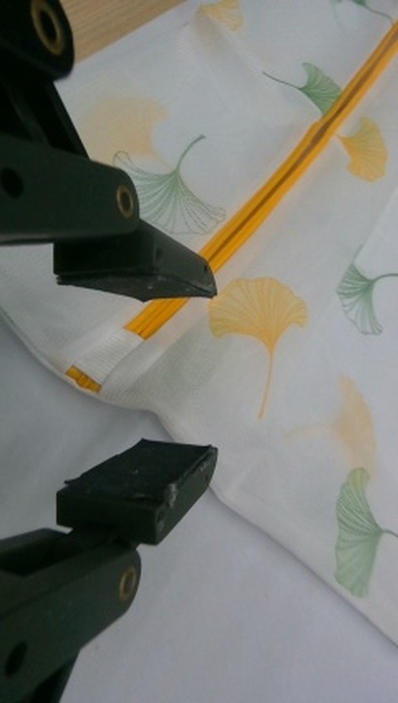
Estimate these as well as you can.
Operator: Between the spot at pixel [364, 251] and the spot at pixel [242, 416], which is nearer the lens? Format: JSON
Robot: {"value": "spot at pixel [242, 416]"}
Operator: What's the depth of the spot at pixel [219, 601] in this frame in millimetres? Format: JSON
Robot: {"value_mm": 141}
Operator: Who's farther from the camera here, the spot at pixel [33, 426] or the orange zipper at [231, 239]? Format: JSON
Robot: {"value": "orange zipper at [231, 239]"}
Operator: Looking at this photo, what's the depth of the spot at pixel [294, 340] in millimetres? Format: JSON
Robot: {"value_mm": 183}
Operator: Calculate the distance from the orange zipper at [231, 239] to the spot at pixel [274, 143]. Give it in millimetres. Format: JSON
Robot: {"value_mm": 73}
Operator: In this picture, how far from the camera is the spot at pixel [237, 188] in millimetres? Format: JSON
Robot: {"value_mm": 187}
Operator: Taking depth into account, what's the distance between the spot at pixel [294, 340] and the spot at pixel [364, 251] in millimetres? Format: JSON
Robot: {"value_mm": 88}
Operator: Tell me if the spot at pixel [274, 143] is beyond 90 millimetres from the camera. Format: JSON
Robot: {"value": true}
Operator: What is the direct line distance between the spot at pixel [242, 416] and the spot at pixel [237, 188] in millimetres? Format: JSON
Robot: {"value_mm": 117}
